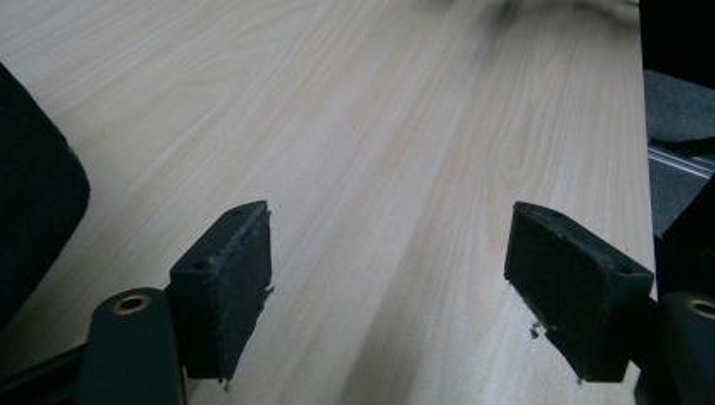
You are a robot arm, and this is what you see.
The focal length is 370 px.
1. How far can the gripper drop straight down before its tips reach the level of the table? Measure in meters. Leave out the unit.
0.044
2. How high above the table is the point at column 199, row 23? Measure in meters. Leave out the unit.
0.000
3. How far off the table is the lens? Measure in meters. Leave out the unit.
0.140
